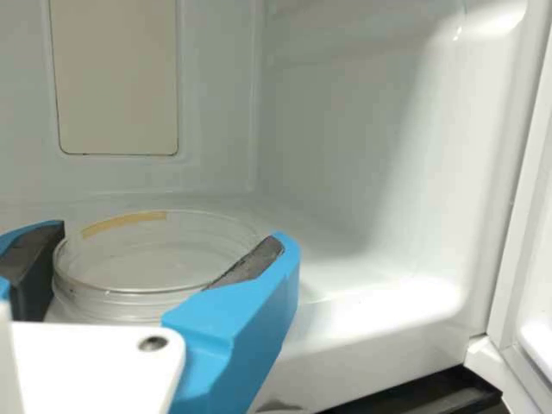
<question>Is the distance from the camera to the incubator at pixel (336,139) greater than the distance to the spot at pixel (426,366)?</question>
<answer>Yes.</answer>
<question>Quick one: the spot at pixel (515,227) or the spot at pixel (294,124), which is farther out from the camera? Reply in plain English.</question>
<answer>Of the spot at pixel (294,124) and the spot at pixel (515,227), the camera is farther from the spot at pixel (294,124).</answer>
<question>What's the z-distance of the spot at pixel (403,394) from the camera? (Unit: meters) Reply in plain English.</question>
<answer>The scene depth at the spot at pixel (403,394) is 0.192 m.</answer>
